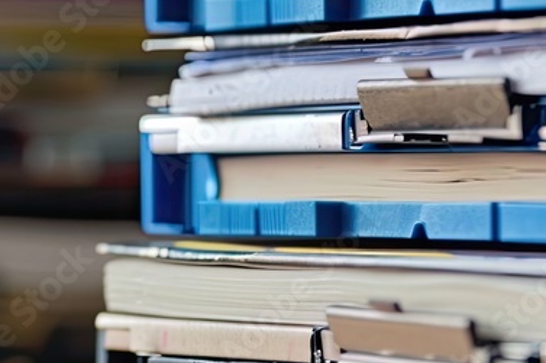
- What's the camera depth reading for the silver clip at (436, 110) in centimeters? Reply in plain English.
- About 75.0 cm.
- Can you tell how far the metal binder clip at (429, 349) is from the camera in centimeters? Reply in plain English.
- It's about 74.3 cm away.
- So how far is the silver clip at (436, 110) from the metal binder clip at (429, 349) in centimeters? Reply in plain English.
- ~7.2 cm
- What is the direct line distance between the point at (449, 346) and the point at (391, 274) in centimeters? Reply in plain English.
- Somewhere around 3.7 cm.
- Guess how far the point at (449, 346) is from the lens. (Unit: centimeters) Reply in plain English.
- 73.7 cm or so.
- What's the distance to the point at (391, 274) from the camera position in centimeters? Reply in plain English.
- 76.5 cm, roughly.
